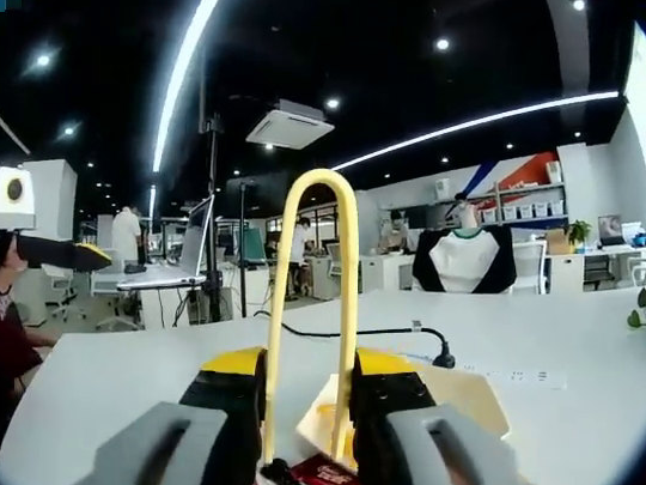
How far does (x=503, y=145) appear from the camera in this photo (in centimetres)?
372.2

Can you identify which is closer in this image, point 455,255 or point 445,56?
point 455,255

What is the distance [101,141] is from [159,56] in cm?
233.9

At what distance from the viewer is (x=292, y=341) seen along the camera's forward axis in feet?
1.633

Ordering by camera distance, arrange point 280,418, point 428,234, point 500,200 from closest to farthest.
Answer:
point 280,418 < point 428,234 < point 500,200

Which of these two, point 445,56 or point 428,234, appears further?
point 445,56

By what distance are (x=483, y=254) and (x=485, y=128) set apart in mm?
3969

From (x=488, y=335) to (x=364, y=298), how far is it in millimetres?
539

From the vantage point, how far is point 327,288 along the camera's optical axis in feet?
13.987

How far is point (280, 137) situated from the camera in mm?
3291

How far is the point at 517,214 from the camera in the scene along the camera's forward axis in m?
3.456

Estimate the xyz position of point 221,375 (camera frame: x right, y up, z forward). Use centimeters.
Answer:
(-3.5, -4.8, 7.6)

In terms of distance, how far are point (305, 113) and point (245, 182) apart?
1.536 metres

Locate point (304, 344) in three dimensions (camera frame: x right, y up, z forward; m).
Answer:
(-0.036, -0.207, 0.481)

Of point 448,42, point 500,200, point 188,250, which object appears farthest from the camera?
point 500,200

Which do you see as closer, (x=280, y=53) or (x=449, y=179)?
(x=280, y=53)

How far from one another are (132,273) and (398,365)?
3.047 feet

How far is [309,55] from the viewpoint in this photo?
2.127m

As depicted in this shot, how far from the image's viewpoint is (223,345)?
1.503ft

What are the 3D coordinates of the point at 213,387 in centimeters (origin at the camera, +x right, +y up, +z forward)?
(-3.5, -4.9, 6.8)

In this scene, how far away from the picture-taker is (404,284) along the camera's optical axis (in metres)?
3.559

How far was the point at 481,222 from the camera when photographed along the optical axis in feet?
13.279

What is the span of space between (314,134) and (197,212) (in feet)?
9.440
